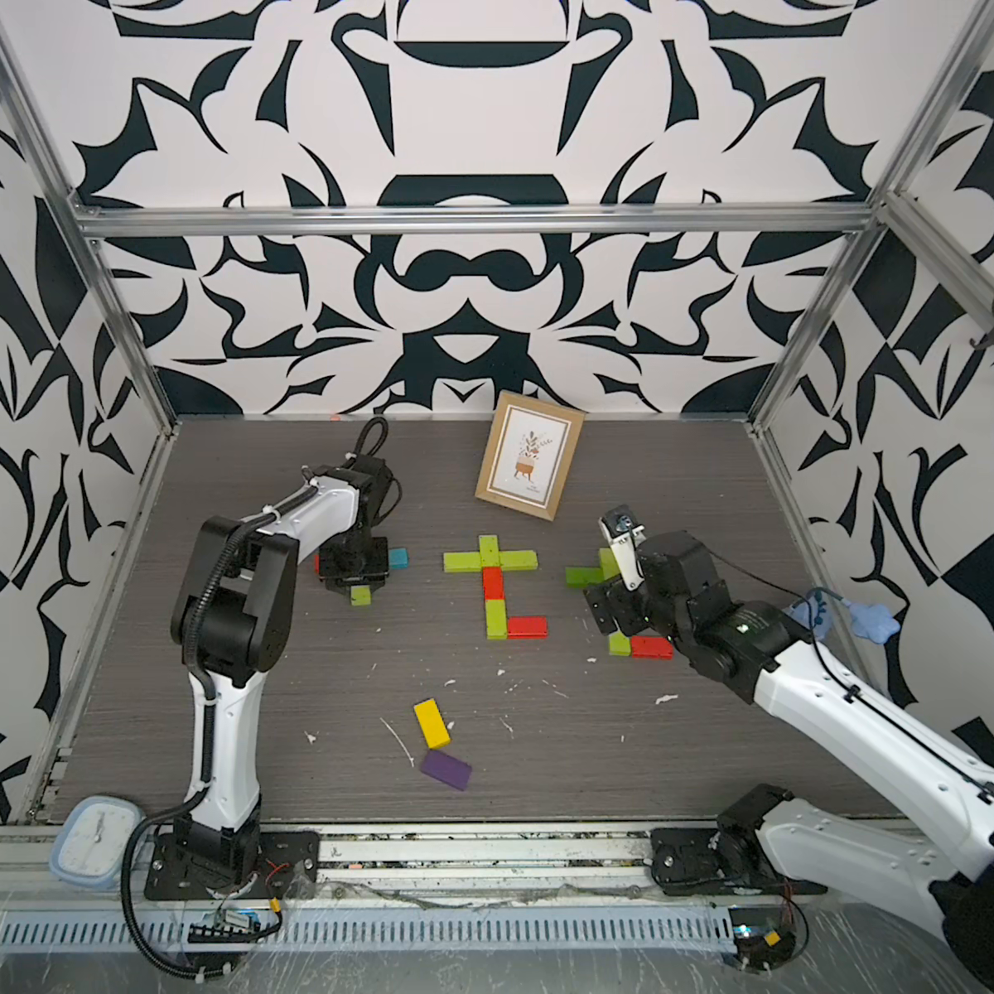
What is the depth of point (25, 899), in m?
0.735
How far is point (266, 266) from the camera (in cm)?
101.4
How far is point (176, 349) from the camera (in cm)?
114.0
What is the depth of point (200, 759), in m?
0.613
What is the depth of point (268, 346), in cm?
114.2
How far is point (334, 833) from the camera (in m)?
0.782
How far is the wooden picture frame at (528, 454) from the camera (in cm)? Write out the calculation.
Opposite edges: (511, 508), (544, 399)
Physical size ≈ 19.4 cm
Size in the image = √((544 − 511)² + (508 − 399)²) = 114 px
Focal length ≈ 630 px
Depth = focal length × physical size / size in the image = 630 × 19.4 / 114 = 107.2 cm
